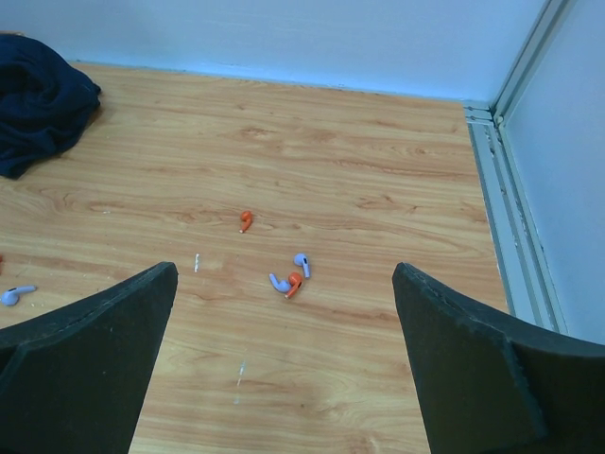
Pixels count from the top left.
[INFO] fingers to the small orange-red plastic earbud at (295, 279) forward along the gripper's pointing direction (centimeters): 15
